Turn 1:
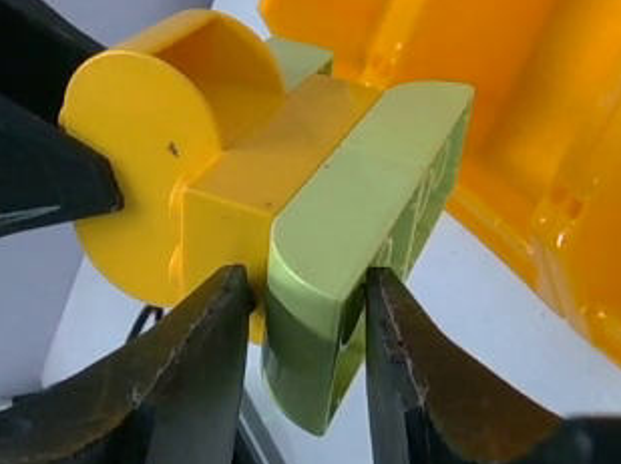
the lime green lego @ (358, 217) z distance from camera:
0.144 m
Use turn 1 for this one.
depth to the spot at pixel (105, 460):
0.064 m
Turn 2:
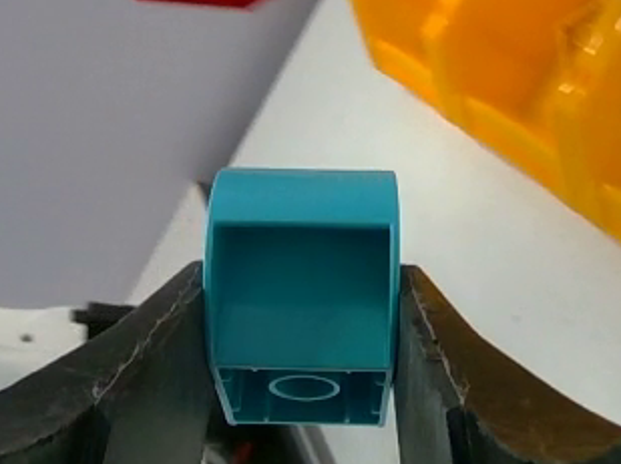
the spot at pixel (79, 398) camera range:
0.084 m
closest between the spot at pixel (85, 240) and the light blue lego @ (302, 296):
the light blue lego @ (302, 296)
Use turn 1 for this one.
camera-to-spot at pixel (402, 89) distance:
0.190 m
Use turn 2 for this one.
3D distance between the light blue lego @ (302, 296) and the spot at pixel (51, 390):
0.054 m
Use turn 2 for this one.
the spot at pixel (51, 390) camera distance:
0.088 m
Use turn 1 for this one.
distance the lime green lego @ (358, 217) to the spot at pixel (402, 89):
0.058 m
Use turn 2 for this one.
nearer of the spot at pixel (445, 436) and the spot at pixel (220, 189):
the spot at pixel (445, 436)
